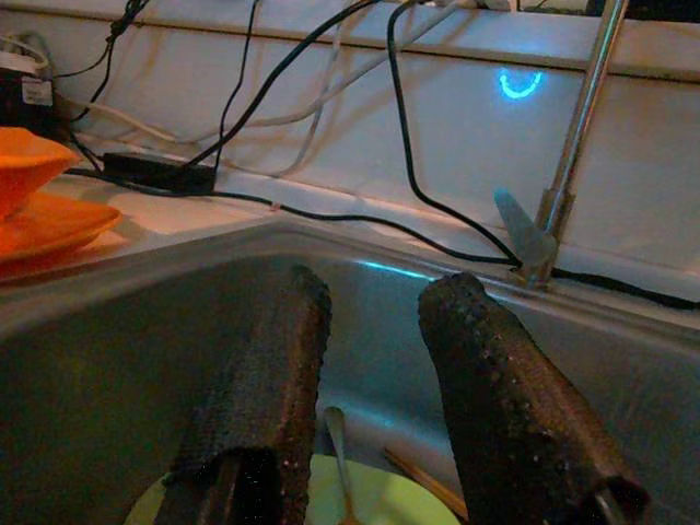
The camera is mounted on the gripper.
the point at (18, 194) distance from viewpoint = 27.0cm
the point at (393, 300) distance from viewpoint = 41.5cm
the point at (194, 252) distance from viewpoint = 35.2cm
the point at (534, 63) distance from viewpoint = 41.6cm
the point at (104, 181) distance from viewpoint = 53.2cm
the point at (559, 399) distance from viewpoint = 6.3cm
